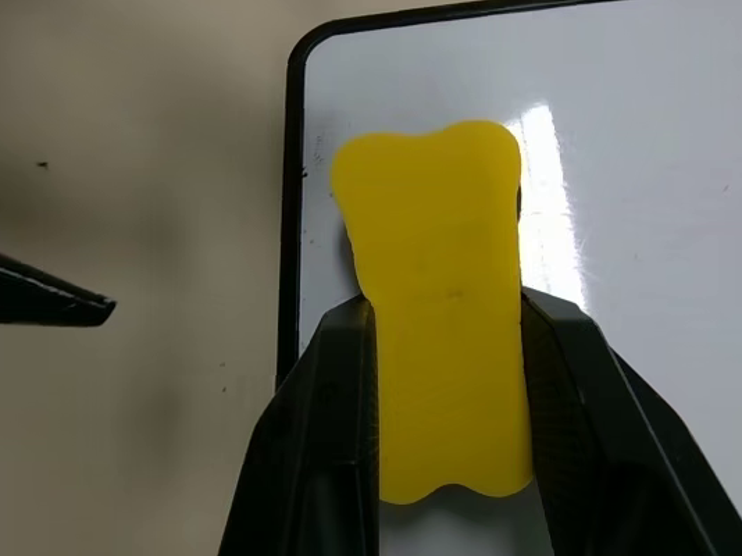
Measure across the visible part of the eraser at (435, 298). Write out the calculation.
Real size ≈ 6.0 cm
Edges: (423, 134), (449, 484)
Size in pixels = √((449 − 423)² + (484 − 134)²) = 351 px
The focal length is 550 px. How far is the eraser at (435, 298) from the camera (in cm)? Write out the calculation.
Depth = focal length × real size / size in pixels = 550 × 6.0 / 351 = 9.4 cm
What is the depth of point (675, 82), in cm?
12.8
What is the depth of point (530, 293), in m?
0.097
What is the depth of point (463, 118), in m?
0.129
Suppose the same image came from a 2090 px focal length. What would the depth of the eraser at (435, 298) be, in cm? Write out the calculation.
Depth = focal length × real size / size in pixels = 2090 × 6.0 / 351 = 35.7 cm
